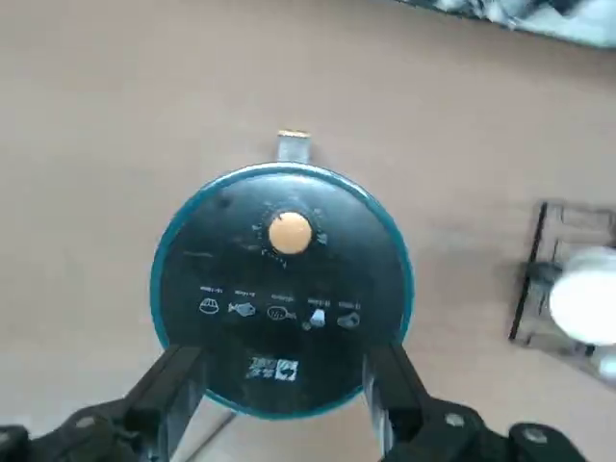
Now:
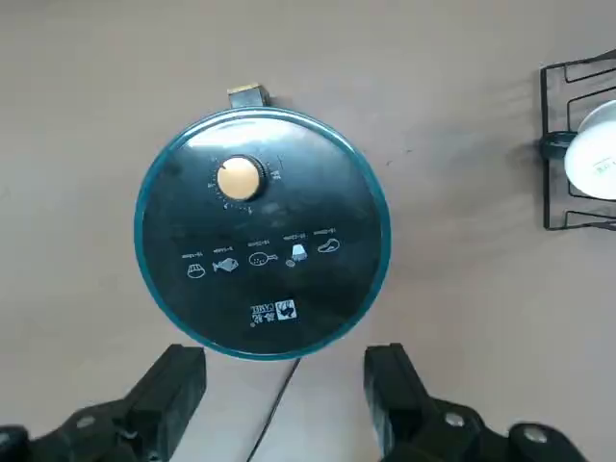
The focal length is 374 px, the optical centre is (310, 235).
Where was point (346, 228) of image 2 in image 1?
[371, 308]
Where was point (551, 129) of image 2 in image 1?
[538, 256]
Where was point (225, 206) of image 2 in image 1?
[262, 252]
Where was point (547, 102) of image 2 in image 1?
[541, 233]
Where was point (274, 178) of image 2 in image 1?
[319, 241]
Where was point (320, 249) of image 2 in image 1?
[339, 321]
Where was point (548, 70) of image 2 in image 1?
[548, 206]
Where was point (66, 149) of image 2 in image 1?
[80, 122]
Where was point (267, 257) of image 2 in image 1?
[286, 313]
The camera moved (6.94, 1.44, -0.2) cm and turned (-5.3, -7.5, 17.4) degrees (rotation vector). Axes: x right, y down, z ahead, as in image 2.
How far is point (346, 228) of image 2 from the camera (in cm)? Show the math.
Same point in image 1: (371, 308)
Lens distortion: small
With the camera's turn undone = (371, 308) rotated by (5.3, 7.5, -17.4) degrees = (435, 246)
Parallax in x = 435 − 346 = 89 px
Pixels from centre = 435 − 310 = 125 px
Depth = (focal length × move right − pixels from centre × move ahead) ÷ parallax = (374 × 6.94 − 125 × (-0.2)) ÷ 89 = (2595.56 − (-25)) ÷ 89 = 2620.56 ÷ 89 = 29.4 cm
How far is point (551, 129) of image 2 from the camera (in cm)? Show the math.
Same point in image 1: (538, 256)
Lens distortion: small
With the camera's turn undone = (538, 256) rotated by (5.3, 7.5, -17.4) degrees = (603, 138)
Parallax in x = 603 − 551 = 52 px
Pixels from centre = 603 − 310 = 293 px
Depth = (focal length × move right − pixels from centre × move ahead) ÷ parallax = (374 × 6.94 − 293 × (-0.2)) ÷ 52 = (2595.56 − (-58.6)) ÷ 52 = 2654.16 ÷ 52 = 51.0 cm
